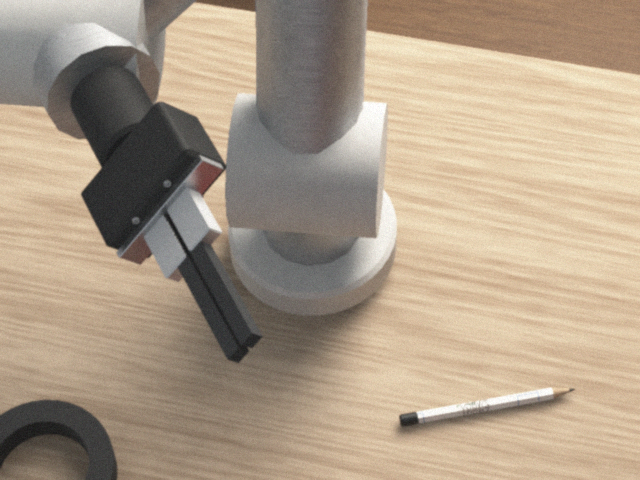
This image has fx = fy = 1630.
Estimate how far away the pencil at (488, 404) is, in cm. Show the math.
Real size ≈ 14.3 cm
Endpoints: (400, 420), (573, 390)
Size in the image = √((573 - 400)² + (420 - 390)²) = 176 px
Depth = focal length · real size / size in the image = 1630 · 14.3 / 176 = 132.4 cm
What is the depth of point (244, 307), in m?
1.01
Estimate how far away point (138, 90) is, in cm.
112.5
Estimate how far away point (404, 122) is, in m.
1.49
